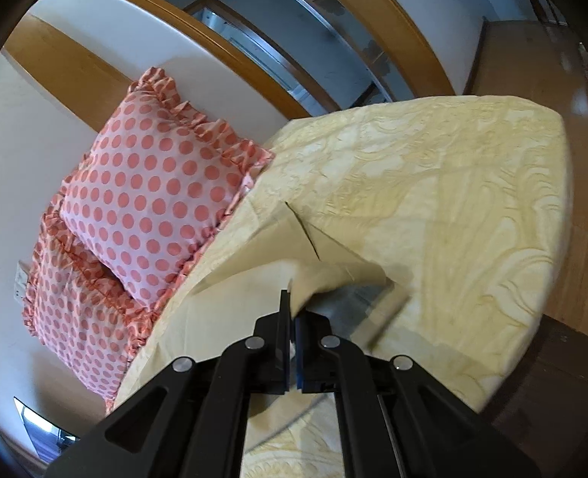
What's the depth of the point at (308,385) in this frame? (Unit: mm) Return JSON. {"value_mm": 66}
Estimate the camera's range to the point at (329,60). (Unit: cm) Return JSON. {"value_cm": 193.2}
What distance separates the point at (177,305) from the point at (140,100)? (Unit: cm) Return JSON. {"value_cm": 42.4}
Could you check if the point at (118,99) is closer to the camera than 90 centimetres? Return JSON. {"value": true}
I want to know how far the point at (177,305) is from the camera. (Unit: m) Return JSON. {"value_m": 0.346}
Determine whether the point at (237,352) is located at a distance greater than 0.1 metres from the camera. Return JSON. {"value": false}
